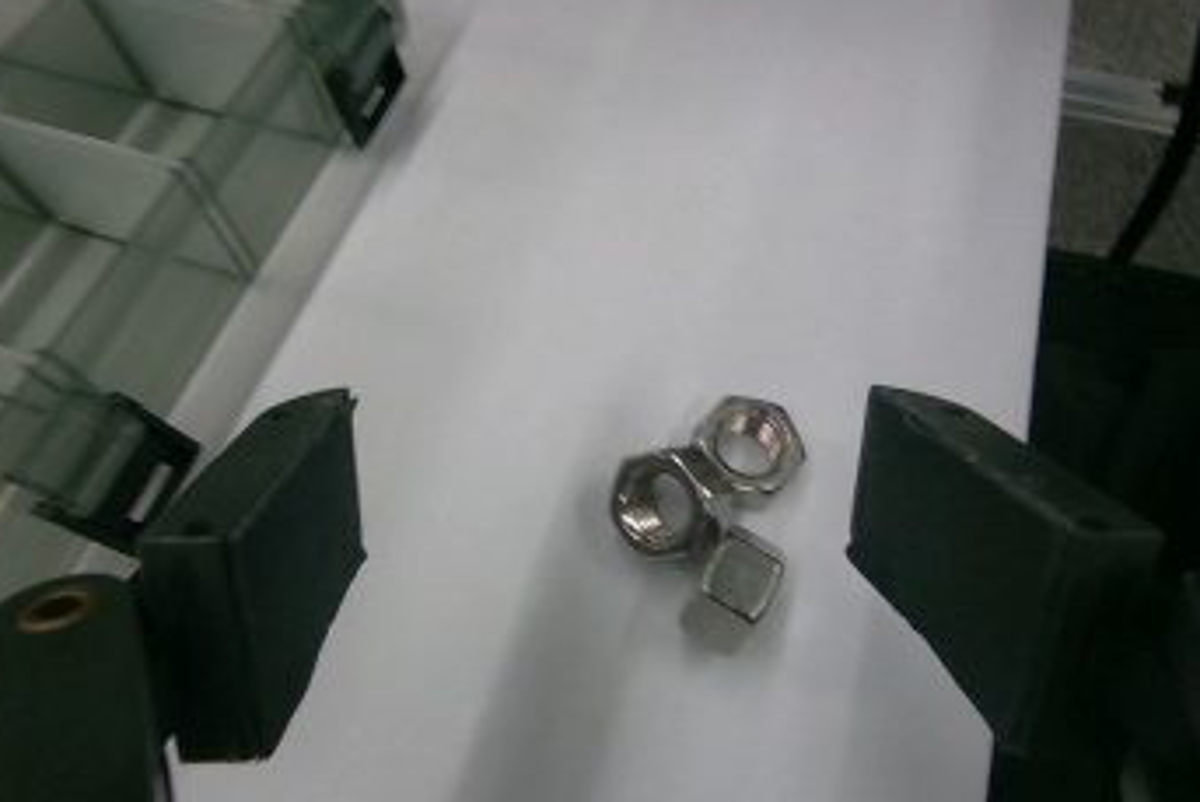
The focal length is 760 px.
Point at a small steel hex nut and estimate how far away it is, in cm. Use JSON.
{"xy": [743, 418], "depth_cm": 16.0}
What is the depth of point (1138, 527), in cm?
6.7
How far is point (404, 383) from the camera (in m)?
0.177
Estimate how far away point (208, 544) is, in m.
0.063
